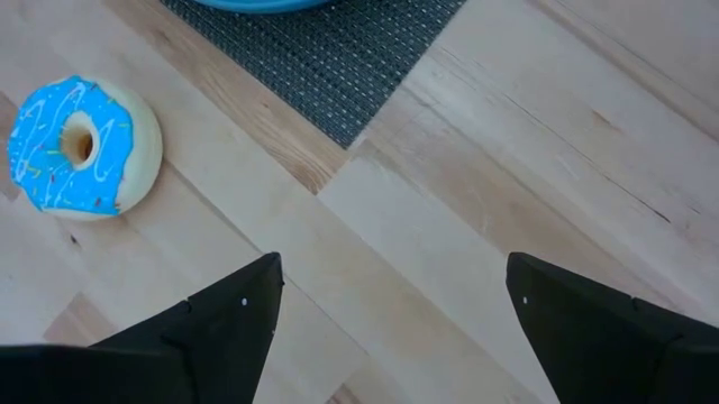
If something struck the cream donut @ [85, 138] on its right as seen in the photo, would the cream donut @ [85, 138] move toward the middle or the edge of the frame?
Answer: the edge
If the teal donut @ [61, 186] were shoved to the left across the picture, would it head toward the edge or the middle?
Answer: the edge
